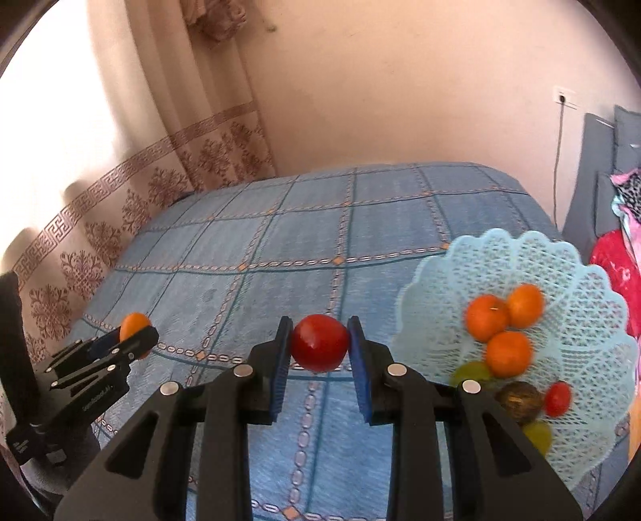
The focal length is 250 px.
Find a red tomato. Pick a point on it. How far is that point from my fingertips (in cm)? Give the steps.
Where the fingertips would meet: pixel (320, 331), depth ≈ 12.9 cm
Red tomato: pixel (319, 343), depth ≈ 10.6 cm
Forward = object depth - fingertip depth = 10.6 - 12.9 = -2.3 cm
Right of the fingertips ≈ 0.0 cm
Down from the fingertips ≈ -0.1 cm
Distance = sqrt(forward^2 + right^2 + down^2) = sqrt((-2.3)^2 + 0.0^2 + (-0.1)^2) = 2.3 cm
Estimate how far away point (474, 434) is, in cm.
4.5
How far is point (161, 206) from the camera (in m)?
0.615
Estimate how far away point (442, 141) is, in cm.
89.4
